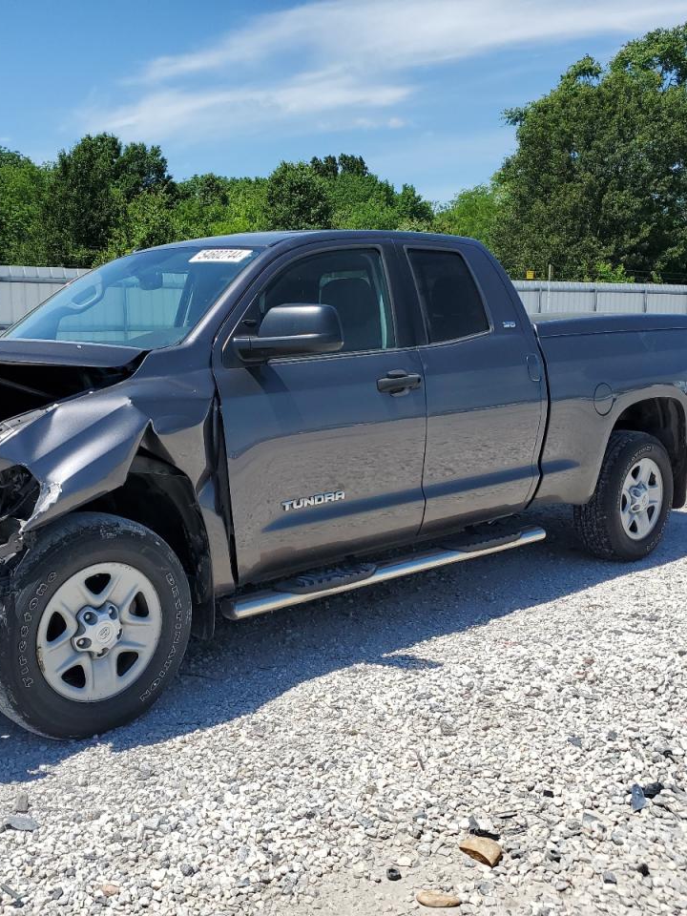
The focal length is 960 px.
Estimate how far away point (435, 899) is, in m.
2.65
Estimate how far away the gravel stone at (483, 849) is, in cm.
284.8
